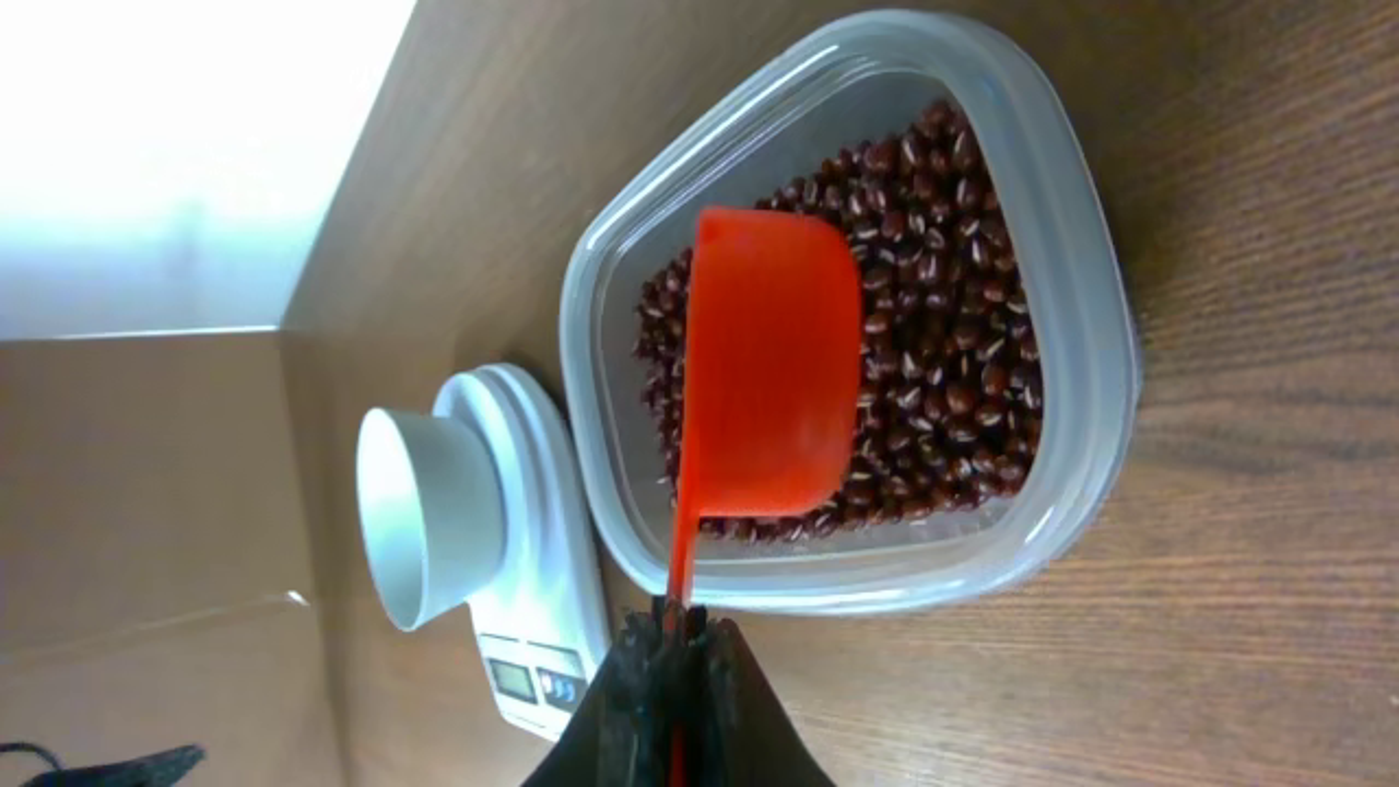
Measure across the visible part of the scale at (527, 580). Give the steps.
Physical size ≈ 21.9 cm
Edge pixels: (445, 386), (520, 725)
Size in the image = sqrt((520 - 445)^2 + (725 - 386)^2) = 347 px
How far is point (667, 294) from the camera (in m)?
0.227
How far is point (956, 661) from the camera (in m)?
0.215
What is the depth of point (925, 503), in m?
0.171
